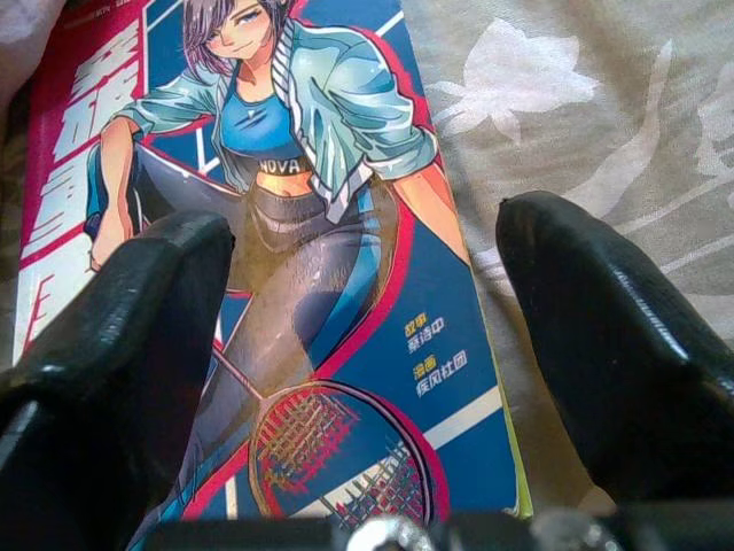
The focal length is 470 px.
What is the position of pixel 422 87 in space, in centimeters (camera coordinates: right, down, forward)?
(1.8, -5.6, 14.1)

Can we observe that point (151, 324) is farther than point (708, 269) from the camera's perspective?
No

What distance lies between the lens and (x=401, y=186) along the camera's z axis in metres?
0.12

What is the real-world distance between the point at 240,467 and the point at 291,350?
0.03 metres

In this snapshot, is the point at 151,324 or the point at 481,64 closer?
the point at 151,324

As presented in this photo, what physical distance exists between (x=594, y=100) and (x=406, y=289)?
0.08 m

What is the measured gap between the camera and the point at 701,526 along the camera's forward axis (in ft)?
0.13

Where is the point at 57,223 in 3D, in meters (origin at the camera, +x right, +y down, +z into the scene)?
(-0.102, -0.015, 0.152)

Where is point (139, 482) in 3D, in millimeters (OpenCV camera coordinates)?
(-30, 29, 61)

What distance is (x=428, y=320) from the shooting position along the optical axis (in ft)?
0.36

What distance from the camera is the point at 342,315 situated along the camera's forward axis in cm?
11.8

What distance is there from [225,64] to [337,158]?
0.06 metres

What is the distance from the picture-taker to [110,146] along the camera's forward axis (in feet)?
0.52

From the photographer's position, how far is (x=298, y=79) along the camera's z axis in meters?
0.14

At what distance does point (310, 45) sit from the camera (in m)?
0.15

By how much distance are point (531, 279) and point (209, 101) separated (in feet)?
0.39

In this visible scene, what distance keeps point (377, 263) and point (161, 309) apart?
2.57 inches

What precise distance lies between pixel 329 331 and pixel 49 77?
0.497 ft

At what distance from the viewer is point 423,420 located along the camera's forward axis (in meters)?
0.10

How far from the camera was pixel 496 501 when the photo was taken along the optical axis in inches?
3.70

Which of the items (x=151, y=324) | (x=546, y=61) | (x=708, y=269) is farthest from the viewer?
(x=546, y=61)

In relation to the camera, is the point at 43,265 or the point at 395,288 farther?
the point at 43,265

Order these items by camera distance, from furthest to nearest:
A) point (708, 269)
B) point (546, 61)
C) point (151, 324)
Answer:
point (546, 61), point (708, 269), point (151, 324)
